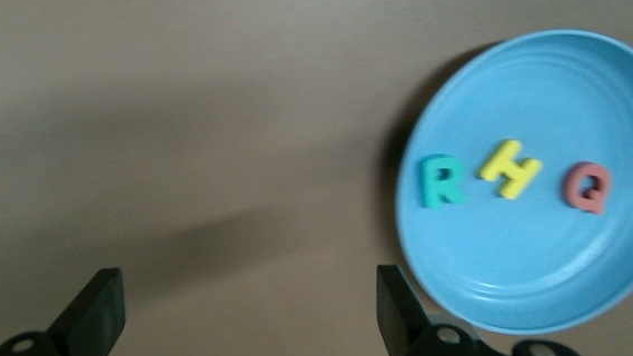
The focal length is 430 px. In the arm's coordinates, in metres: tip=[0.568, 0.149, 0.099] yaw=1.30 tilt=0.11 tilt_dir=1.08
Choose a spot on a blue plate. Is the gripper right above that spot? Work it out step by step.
Blue plate: pixel (544, 292)
Where the gripper would land: (241, 188)
Gap right in the picture ≈ 0.206 m
Gap up in the picture ≈ -0.083 m
Picture right, in the arm's axes = (cos(yaw), sin(yaw)) = (cos(1.30), sin(1.30)) = (0.267, 0.964)
Picture up, in the arm's axes = (-sin(yaw), cos(yaw)) = (-0.964, 0.267)
Move = gap right * picture right + gap up * picture up = 0.206 * (0.267, 0.964) + (-0.083) * (-0.964, 0.267) = (0.135, 0.176) m
Goal = tip + move = (0.568, 0.149) + (0.135, 0.176) = (0.703, 0.325) m
Length of the move = sqrt(0.135^2 + 0.176^2) = 0.222 m
Lined up (within 0.02 m)? 0.222 >= 0.02, so no
